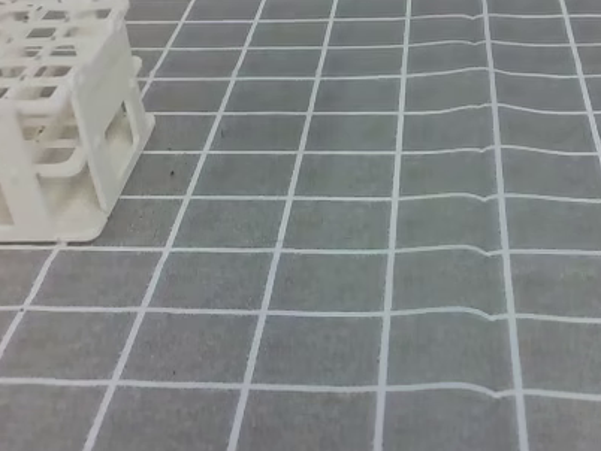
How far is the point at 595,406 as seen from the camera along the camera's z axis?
297 millimetres

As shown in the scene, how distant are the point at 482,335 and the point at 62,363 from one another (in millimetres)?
152

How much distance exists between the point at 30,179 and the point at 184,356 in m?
0.102

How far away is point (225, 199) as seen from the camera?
16.13 inches

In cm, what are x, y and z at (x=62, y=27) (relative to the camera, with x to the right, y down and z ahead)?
(-10.5, -8.7, 40.7)

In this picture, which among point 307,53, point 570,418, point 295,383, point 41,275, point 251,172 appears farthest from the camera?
point 307,53

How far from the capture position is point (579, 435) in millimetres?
288

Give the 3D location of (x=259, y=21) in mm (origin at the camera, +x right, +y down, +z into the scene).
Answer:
(-25, -127, 567)

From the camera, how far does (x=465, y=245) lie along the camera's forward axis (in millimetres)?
371

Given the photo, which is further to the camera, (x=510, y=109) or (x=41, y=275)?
(x=510, y=109)

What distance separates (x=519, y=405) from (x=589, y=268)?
0.266 ft

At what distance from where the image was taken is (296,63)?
516 mm

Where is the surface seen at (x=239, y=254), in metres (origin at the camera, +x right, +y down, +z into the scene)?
(-0.025, 0.012, 0.377)

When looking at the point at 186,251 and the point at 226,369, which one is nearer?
the point at 226,369

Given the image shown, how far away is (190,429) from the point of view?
30.2cm

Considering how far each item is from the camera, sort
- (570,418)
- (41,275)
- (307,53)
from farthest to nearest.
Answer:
1. (307,53)
2. (41,275)
3. (570,418)

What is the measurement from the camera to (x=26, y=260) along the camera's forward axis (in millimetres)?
383

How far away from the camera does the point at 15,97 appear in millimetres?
357

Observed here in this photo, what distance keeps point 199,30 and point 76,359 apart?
0.284 m

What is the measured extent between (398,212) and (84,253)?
0.441 ft

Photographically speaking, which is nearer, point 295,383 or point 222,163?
point 295,383

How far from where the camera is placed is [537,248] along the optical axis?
36.6 cm
